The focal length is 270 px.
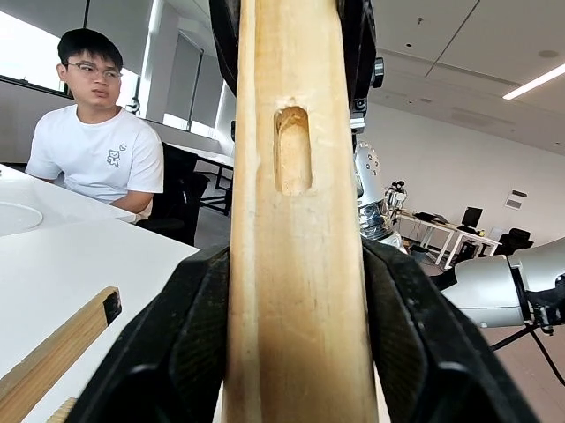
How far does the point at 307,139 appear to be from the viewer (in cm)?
8.3

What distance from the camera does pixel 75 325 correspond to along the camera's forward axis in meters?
0.131

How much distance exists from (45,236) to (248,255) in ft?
2.265

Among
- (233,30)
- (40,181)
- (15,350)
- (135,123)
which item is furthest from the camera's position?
(135,123)

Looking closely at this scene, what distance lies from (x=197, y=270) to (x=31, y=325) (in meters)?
0.431

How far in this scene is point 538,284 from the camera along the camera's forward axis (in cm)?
25.8

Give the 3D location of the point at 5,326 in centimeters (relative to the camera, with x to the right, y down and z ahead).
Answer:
(-35.6, 12.1, 32.8)

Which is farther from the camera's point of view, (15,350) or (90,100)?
(90,100)

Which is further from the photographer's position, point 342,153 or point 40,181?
point 40,181

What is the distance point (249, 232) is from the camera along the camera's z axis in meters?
0.074

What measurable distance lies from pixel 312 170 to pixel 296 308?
0.039m

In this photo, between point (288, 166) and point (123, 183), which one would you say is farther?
point (123, 183)

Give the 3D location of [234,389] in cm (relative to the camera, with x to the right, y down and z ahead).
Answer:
(-1.4, 4.0, 6.7)

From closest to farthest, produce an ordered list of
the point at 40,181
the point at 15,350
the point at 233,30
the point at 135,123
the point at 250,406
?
the point at 250,406
the point at 233,30
the point at 15,350
the point at 40,181
the point at 135,123

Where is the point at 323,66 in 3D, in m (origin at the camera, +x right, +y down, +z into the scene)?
(0.010, -0.052, 0.086)

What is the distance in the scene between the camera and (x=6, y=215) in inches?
23.06

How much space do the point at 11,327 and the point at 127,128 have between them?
940mm

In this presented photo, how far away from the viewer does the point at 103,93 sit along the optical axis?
0.942m

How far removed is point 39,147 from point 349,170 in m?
1.421

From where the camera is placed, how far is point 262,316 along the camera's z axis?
0.069 m

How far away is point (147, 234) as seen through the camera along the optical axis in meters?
0.706

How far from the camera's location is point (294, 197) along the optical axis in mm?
76
